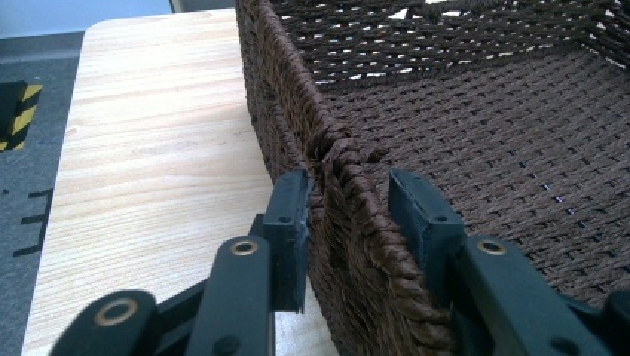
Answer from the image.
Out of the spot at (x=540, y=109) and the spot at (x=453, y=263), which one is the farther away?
spot at (x=540, y=109)
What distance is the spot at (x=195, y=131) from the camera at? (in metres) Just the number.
0.262
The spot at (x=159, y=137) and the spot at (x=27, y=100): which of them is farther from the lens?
spot at (x=27, y=100)
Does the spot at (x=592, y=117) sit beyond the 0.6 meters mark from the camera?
Nope.
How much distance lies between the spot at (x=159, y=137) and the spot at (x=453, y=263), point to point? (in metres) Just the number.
0.245
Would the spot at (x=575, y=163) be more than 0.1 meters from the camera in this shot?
Yep.
